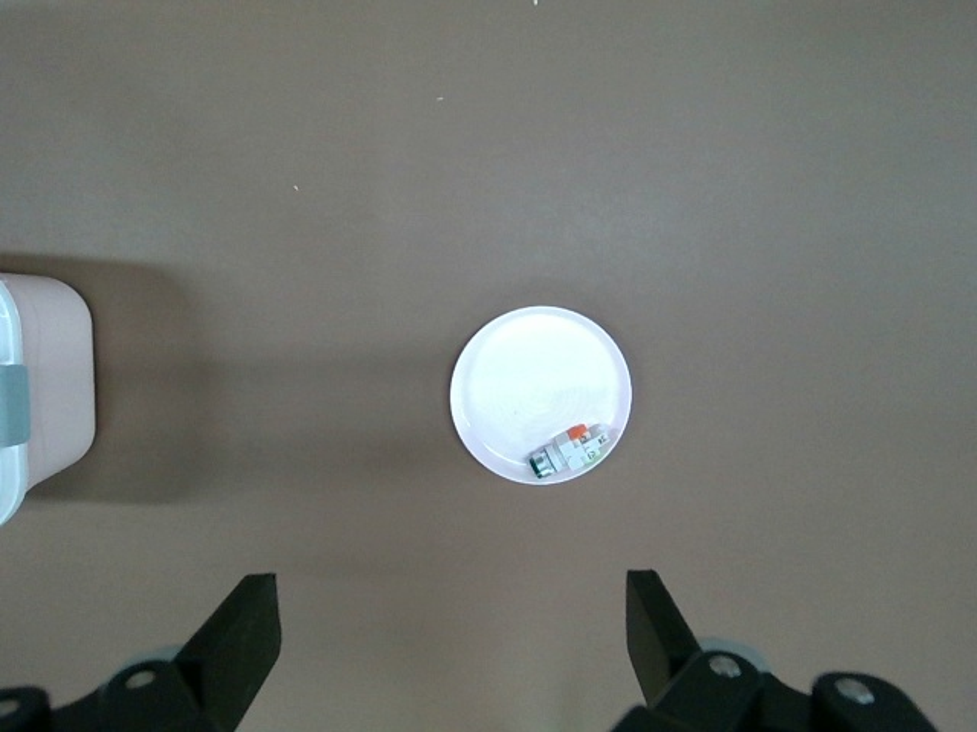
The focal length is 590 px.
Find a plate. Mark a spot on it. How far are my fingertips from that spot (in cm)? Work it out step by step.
Where the fingertips would meet: pixel (452, 583), depth ≈ 16.4 cm
Plate: pixel (541, 372), depth ≈ 61.2 cm
Ahead = object depth - fingertip depth = 61.2 - 16.4 = 44.8 cm
Right of the fingertips ≈ 6.2 cm
Down from the fingertips ≈ -5.5 cm
Straight-line distance = √(ahead² + right² + down²) = √(44.8² + 6.2² + (-5.5)²) = 45.6 cm
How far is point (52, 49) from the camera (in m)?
0.571
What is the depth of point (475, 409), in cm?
61.7
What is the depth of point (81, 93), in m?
0.577
